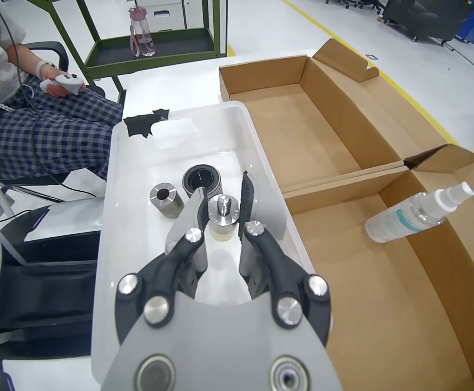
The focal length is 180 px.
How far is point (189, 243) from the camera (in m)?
0.084
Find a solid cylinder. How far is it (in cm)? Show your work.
Location: (165, 197)
Edges: (158, 209), (176, 191)
Size in pixels = sqrt((176 - 158)**2 + (209 - 191)**2) = 25 px
Real size ~ 3.4 cm
Distance = focal length * real size / size in pixels = 180 * 3.4 / 25 = 24.5 cm
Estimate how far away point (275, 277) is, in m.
0.068
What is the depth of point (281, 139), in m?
0.353
